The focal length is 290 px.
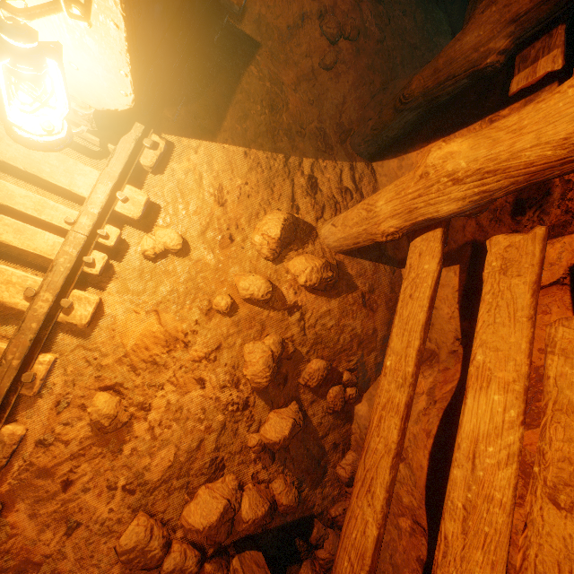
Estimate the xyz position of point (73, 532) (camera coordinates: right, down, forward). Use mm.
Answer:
(-1269, 1455, 1702)

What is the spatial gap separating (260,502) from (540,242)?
233 cm

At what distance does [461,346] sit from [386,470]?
122 cm

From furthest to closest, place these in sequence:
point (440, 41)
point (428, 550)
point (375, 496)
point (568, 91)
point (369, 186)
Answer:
point (440, 41)
point (369, 186)
point (428, 550)
point (375, 496)
point (568, 91)

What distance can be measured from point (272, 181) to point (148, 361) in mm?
1762

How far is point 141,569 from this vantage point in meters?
1.71

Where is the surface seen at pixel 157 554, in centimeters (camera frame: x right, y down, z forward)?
(-78, 160, 172)

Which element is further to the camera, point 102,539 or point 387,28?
point 387,28

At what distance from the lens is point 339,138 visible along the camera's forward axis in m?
2.94

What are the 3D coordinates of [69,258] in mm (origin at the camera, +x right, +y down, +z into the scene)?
(-1300, -169, 1715)

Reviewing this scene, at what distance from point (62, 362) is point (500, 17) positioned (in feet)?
11.0

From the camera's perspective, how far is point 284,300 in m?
2.45

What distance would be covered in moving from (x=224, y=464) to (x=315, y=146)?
2.85m

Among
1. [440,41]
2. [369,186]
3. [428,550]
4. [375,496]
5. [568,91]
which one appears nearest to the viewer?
[568,91]

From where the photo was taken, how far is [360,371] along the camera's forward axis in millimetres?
2691

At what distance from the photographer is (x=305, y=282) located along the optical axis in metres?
2.35

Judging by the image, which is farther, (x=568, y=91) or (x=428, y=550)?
(x=428, y=550)

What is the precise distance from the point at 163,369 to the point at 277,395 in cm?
94

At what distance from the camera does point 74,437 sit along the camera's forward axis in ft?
5.76

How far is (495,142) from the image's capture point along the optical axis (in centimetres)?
130

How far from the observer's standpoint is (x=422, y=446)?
6.72 feet

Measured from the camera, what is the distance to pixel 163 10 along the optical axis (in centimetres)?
120

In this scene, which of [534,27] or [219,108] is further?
[219,108]
